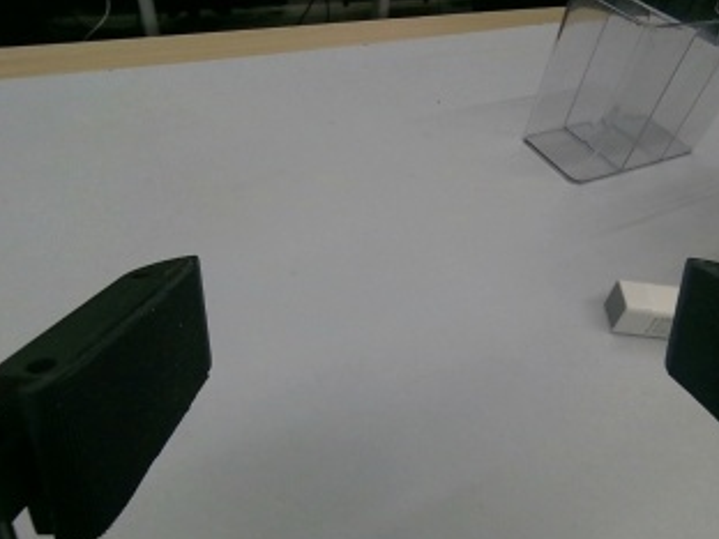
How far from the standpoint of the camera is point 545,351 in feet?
0.724

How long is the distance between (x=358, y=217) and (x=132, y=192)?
120 millimetres

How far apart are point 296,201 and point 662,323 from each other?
197 millimetres

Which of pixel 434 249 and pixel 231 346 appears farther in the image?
pixel 434 249

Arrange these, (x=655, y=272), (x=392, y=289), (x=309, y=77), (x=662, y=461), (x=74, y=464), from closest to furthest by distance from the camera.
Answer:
(x=74, y=464), (x=662, y=461), (x=392, y=289), (x=655, y=272), (x=309, y=77)

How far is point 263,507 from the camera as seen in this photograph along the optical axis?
17.0 centimetres

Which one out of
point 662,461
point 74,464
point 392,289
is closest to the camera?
point 74,464

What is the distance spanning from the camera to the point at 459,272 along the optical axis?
0.827ft

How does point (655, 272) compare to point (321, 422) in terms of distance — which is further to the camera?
point (655, 272)

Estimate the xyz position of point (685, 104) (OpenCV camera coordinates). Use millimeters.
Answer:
(208, -105, 300)

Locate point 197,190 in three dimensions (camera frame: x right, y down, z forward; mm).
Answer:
(-88, -43, 283)

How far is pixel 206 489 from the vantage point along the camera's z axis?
17.3 centimetres

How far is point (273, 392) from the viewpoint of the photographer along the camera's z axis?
0.200 m

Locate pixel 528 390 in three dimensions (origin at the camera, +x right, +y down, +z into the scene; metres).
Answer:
(0.072, 0.051, 0.206)

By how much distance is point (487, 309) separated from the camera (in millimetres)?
236

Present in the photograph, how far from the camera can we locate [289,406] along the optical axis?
0.643ft

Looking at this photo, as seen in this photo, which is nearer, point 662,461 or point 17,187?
point 662,461

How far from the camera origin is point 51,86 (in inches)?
13.55

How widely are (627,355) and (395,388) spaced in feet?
0.368

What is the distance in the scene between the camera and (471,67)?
42.1 centimetres

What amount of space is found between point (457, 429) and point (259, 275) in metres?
0.116

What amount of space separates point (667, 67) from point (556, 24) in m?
0.296

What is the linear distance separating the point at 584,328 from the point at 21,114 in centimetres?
34.4
